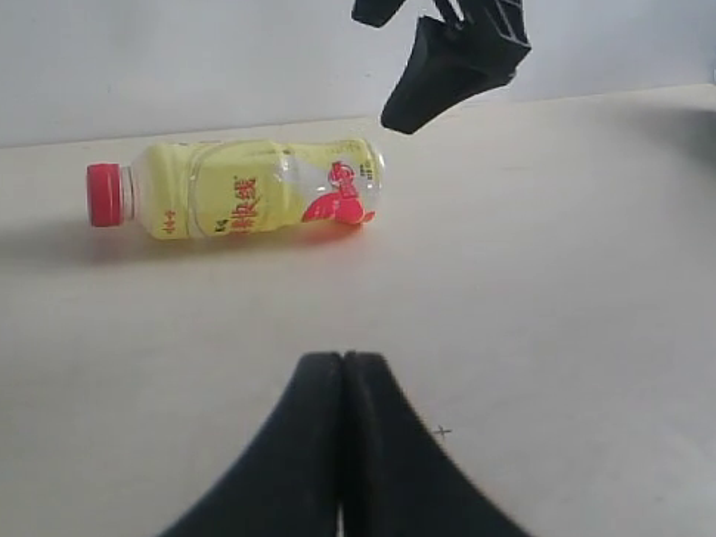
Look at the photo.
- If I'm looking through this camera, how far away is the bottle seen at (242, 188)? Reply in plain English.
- From the lens, the bottle seen at (242, 188) is about 470 millimetres away.
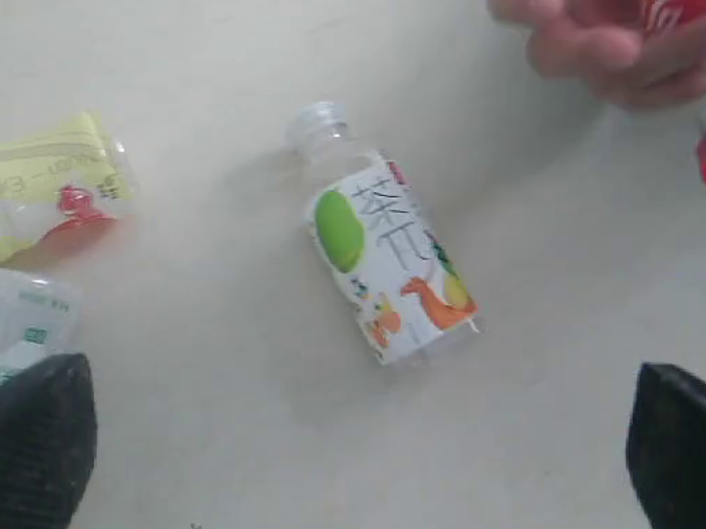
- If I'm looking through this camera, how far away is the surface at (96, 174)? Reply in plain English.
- From the lens, the surface at (96, 174) is about 374 millimetres away.
